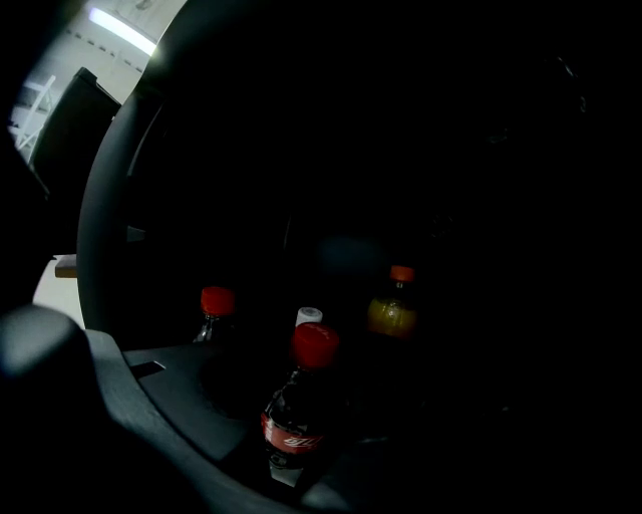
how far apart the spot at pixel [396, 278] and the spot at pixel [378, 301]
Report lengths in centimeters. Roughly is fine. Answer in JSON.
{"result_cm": 4}
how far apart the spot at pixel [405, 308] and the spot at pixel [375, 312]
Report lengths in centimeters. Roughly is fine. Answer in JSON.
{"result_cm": 4}
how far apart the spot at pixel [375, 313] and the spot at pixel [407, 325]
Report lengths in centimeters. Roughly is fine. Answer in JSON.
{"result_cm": 4}
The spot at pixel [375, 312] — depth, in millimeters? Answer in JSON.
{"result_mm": 174}
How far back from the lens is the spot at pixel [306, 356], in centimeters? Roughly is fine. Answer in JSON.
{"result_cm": 8}
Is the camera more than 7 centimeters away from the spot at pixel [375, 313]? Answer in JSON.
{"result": true}
